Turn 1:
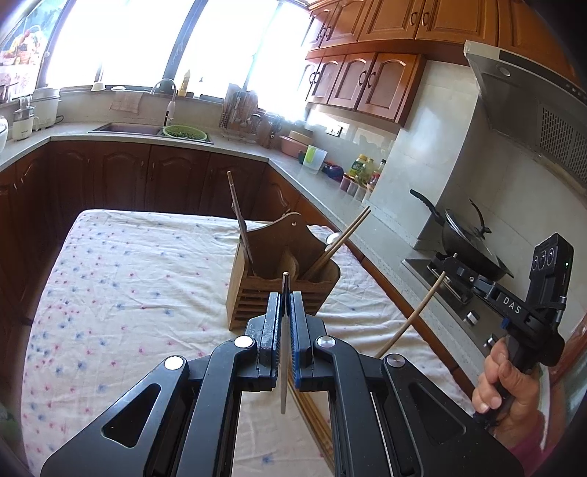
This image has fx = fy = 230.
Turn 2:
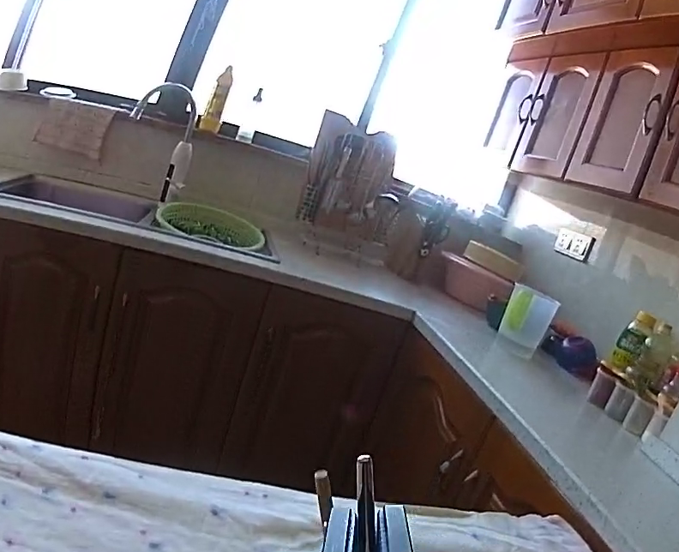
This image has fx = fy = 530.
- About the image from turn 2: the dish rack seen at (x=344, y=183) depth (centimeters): 154.8
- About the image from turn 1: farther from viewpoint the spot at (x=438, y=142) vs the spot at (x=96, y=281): spot at (x=438, y=142)
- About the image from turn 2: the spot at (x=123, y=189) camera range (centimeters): 157.6
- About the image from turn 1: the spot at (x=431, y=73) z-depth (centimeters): 66.2
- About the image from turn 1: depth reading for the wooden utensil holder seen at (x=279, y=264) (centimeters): 35.2
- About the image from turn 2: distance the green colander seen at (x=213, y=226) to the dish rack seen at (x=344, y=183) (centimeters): 40.4
